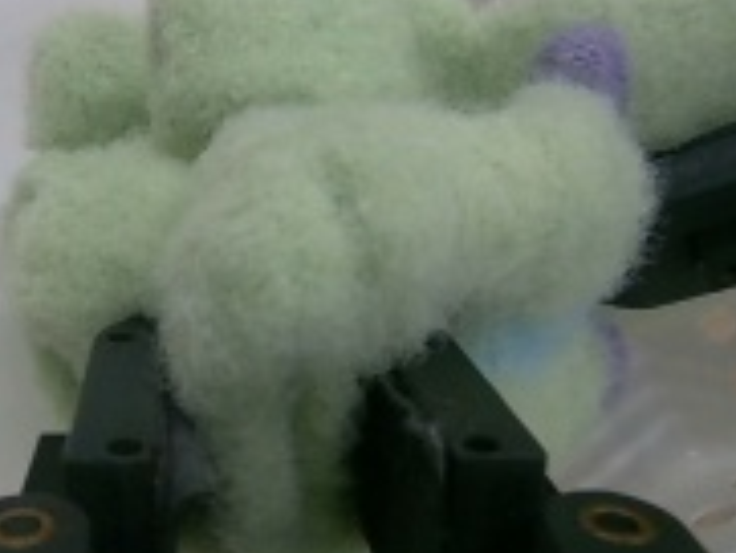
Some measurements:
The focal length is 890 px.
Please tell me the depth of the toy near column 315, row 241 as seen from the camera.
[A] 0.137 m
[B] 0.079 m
B
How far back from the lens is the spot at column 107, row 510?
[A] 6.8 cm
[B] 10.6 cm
A
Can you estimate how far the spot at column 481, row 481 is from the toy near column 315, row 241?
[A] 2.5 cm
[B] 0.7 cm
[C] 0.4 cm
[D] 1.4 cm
A
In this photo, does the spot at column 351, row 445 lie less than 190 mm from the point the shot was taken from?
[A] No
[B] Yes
B
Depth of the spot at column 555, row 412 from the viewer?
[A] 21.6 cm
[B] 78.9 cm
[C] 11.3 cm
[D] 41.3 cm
C
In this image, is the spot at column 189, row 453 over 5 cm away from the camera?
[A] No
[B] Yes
B
